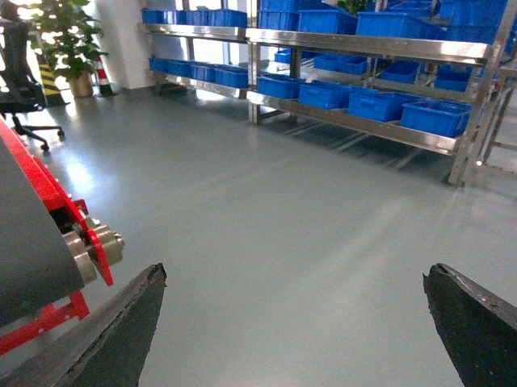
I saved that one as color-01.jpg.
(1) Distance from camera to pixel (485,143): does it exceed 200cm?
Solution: Yes.
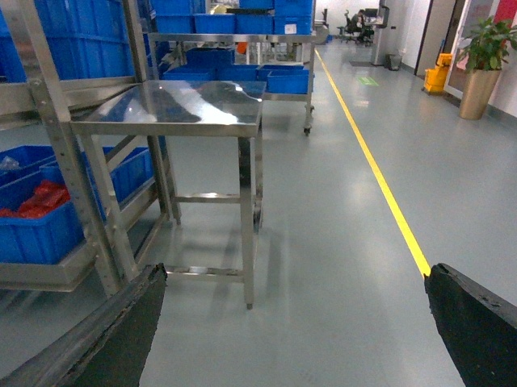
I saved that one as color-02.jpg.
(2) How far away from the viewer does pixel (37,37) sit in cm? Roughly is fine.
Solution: 80
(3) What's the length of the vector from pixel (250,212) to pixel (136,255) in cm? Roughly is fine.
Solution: 80
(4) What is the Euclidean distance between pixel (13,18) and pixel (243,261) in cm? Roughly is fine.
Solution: 92
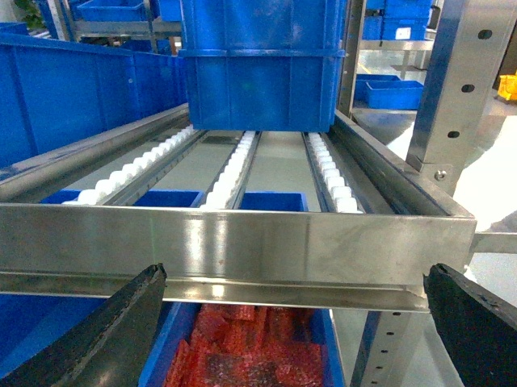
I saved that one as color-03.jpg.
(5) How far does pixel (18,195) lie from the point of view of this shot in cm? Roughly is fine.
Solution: 35
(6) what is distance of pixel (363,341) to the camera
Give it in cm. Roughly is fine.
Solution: 58
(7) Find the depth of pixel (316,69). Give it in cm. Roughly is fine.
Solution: 64
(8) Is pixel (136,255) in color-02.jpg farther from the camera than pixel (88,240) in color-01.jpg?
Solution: Yes.
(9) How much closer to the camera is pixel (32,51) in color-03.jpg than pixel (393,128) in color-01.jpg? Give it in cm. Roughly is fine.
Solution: 184
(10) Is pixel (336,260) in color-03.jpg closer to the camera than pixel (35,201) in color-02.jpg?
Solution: Yes.
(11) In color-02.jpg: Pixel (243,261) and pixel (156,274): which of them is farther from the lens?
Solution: pixel (243,261)
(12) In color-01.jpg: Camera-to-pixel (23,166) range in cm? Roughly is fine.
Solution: 68
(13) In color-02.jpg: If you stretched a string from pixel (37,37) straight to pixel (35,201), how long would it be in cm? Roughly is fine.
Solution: 73
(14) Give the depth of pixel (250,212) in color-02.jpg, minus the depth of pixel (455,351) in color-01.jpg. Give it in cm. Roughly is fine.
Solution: 98
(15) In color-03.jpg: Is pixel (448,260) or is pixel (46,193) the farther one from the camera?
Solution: pixel (46,193)
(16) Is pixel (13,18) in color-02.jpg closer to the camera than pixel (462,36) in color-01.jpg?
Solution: Yes.
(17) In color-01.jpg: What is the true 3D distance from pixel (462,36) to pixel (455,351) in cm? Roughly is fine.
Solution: 276
